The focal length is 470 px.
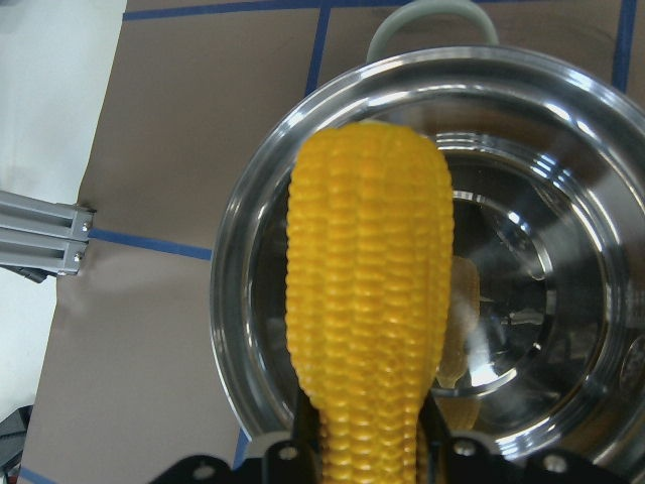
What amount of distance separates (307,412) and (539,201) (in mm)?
220

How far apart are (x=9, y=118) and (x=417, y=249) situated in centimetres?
63.7

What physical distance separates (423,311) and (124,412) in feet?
1.319

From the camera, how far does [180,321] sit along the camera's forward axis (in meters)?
0.427

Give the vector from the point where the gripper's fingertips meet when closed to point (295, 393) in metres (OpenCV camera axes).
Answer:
(-0.029, 0.026, 0.097)

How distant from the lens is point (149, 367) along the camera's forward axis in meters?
0.432

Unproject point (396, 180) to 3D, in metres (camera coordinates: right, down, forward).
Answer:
(0.019, -0.017, 0.129)

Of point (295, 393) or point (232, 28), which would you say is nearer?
point (295, 393)

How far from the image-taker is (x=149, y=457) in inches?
16.52

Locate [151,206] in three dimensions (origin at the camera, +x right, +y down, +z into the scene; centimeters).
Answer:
(-17.1, -3.4, 45.6)

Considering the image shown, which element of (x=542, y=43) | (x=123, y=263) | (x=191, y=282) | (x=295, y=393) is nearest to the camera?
(x=295, y=393)

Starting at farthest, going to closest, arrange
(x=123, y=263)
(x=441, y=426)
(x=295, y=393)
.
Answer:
(x=123, y=263) > (x=295, y=393) > (x=441, y=426)

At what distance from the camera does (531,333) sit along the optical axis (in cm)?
30.1

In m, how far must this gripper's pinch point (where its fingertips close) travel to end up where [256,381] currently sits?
0.115

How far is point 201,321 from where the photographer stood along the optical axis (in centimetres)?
42.0

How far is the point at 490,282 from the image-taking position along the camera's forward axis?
0.312m

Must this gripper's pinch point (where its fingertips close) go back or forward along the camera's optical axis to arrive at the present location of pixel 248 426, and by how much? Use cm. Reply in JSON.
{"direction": "forward", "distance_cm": 8.8}

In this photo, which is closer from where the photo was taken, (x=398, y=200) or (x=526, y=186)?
(x=398, y=200)

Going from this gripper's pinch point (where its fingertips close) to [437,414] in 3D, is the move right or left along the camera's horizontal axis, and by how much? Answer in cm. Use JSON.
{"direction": "right", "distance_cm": 2.0}

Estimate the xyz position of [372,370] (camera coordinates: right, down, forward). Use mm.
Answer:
(12, 34, 124)

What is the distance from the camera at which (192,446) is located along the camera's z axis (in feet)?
1.333

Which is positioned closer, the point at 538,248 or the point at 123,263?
the point at 538,248

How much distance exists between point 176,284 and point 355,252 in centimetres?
34.3

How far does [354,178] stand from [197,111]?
36.8 centimetres

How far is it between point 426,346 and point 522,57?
0.558 ft

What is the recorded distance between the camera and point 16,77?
0.585 m

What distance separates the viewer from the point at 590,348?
28.0 centimetres
